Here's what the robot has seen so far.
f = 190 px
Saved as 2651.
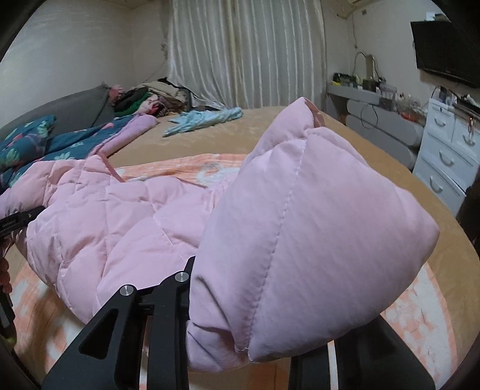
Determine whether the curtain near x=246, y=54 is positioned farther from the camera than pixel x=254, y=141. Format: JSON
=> {"estimate": true}
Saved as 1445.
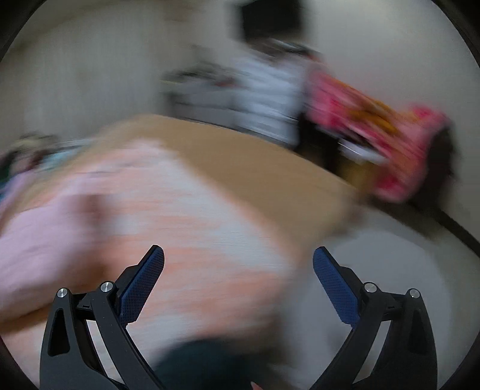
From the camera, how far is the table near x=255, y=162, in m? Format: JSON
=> {"estimate_m": 0.45}
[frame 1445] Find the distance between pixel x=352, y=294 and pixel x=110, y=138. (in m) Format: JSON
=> {"estimate_m": 1.37}
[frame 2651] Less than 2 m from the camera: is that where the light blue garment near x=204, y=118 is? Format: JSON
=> {"estimate": true}
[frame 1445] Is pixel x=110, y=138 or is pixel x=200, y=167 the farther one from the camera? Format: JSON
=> {"estimate": "pixel x=110, y=138"}
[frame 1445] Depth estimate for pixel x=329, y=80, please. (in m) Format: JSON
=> {"estimate_m": 0.83}
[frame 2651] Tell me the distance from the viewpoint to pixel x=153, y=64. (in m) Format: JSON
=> {"estimate_m": 2.08}
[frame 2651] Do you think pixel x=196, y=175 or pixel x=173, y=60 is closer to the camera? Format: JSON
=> {"estimate": "pixel x=196, y=175"}
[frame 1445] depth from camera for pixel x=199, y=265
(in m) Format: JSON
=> {"estimate_m": 0.24}
